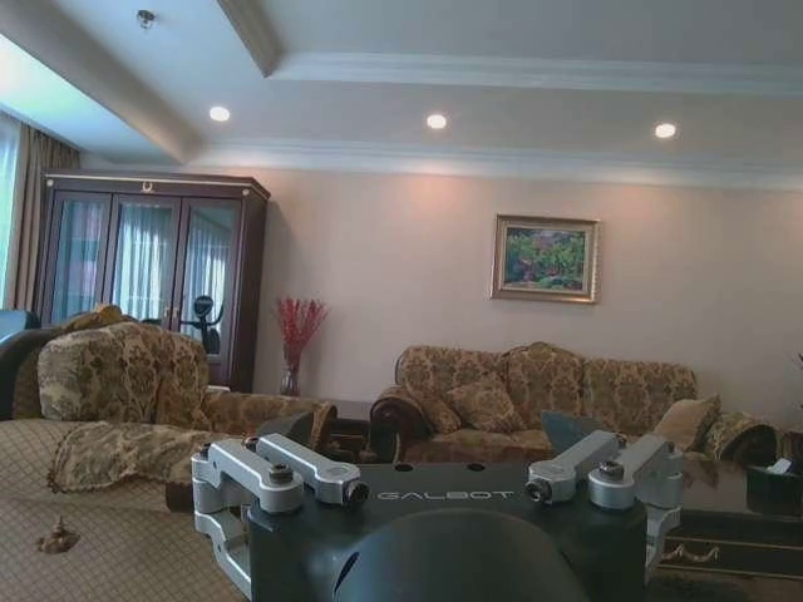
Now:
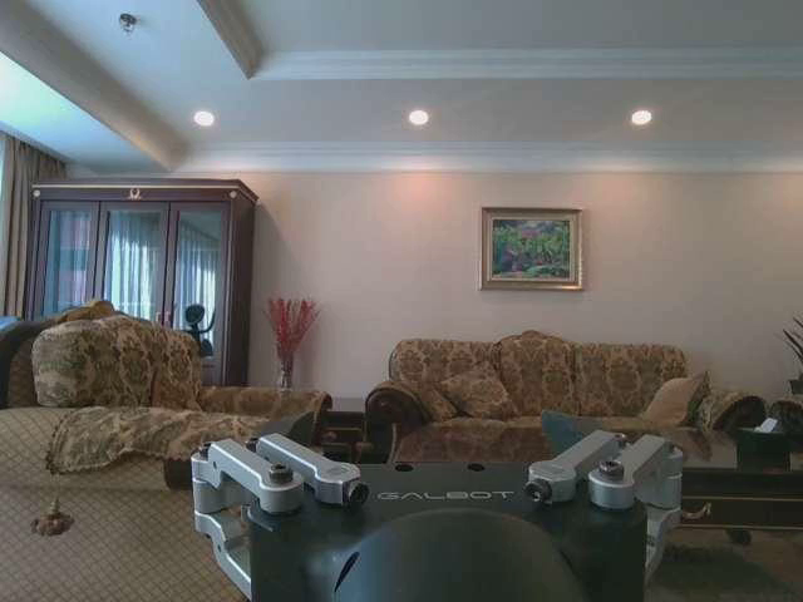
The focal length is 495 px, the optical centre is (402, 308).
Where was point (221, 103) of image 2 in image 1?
[237, 100]
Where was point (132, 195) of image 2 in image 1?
[145, 188]
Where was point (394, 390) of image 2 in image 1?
[400, 400]
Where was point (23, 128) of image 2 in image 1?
[37, 118]
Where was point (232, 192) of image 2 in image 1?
[245, 190]
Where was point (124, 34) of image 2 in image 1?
[142, 30]
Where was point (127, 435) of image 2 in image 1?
[130, 456]
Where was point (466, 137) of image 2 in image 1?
[484, 142]
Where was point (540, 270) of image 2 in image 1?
[552, 281]
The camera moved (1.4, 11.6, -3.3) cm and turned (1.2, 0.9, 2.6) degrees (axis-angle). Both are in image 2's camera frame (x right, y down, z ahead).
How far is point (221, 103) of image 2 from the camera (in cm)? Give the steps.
In image 1: (237, 100)
Lens distortion: small
Without the rotation = (237, 100) rotated by (-1.2, -0.9, -2.6) degrees = (221, 119)
Shift in y = 119 - 103 = 16 px
Pixels from centre = 119 - 308 = -189 px
Depth = (focal length · move down - pixels from centre · move ahead) / shift = (495 · 11.6 - (-189) · (-3.3)) / 16 = (5742 - 623.7) / 16 = 5118.3 / 16 = 319.9 cm
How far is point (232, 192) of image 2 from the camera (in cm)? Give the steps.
In image 1: (245, 190)
Lens distortion: small
Without the rotation = (245, 190) rotated by (-1.2, -0.9, -2.6) degrees = (232, 208)
Shift in y = 208 - 192 = 16 px
Pixels from centre = 208 - 308 = -100 px
Depth = (focal length · move down - pixels from centre · move ahead) / shift = (495 · 11.6 - (-100) · (-3.3)) / 16 = (5742 - 330) / 16 = 5412 / 16 = 338.2 cm
